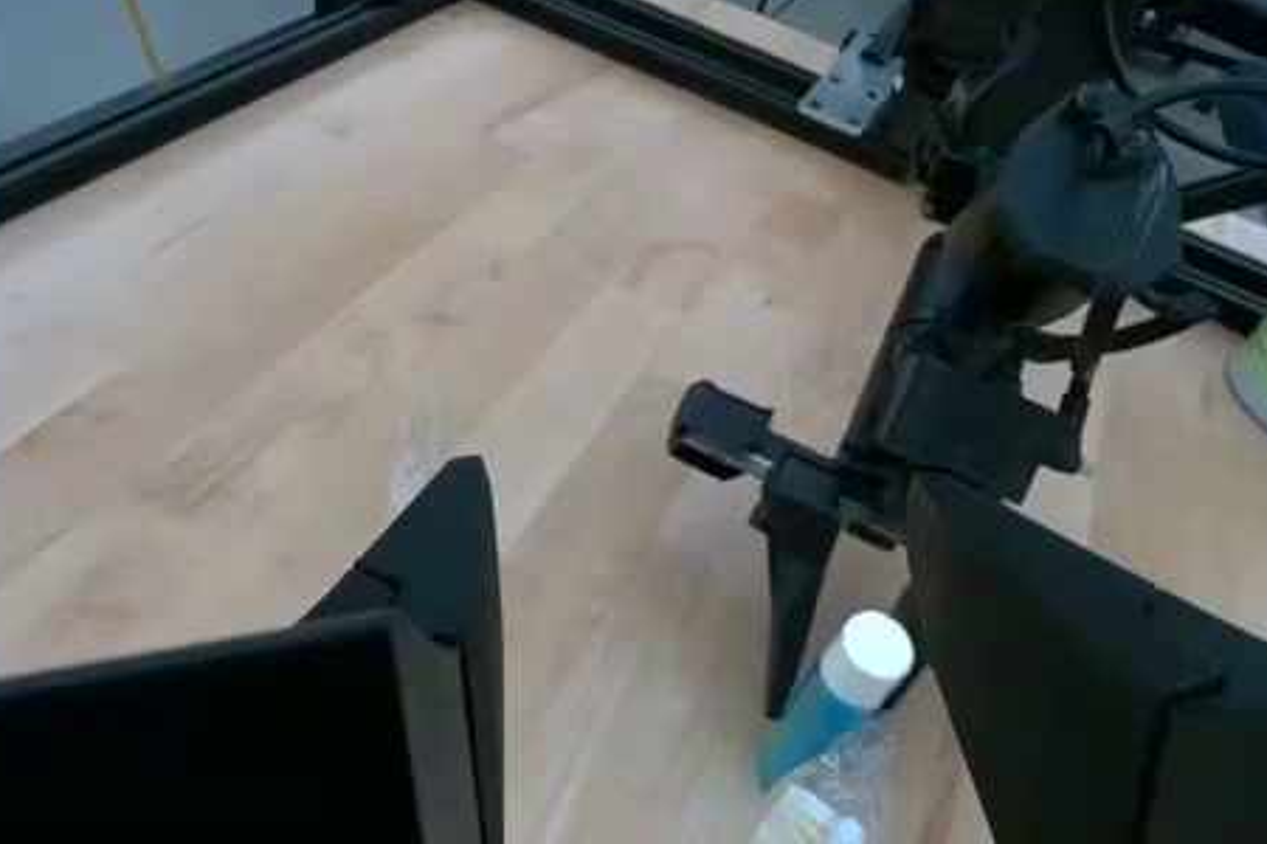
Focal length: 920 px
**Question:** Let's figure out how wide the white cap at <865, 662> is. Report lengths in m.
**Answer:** 0.023m

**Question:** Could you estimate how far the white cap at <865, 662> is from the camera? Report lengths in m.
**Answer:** 0.275m

